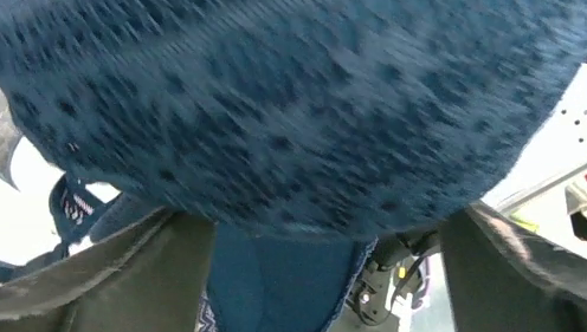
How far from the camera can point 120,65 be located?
3.54 inches

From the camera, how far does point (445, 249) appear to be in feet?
0.441

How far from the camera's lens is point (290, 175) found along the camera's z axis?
0.096m

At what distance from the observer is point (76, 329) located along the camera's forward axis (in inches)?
2.77

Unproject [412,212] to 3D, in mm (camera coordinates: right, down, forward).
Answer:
(23, 9, 100)

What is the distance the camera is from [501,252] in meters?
0.091

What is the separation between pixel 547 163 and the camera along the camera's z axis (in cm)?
50.5

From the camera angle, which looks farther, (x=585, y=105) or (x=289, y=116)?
(x=585, y=105)

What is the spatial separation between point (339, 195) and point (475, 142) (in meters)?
0.027

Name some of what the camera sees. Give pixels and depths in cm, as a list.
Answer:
- bra cup [329,43]: 7.8 cm

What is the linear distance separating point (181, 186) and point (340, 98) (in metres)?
0.040

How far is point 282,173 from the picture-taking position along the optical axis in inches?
3.79

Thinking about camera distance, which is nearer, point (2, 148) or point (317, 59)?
point (317, 59)

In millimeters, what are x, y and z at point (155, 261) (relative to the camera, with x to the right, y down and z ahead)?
(-26, 18, 99)

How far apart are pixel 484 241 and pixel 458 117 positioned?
0.029 m

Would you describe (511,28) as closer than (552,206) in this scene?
Yes

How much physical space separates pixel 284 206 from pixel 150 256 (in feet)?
0.086

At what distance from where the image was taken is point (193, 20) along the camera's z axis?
82mm
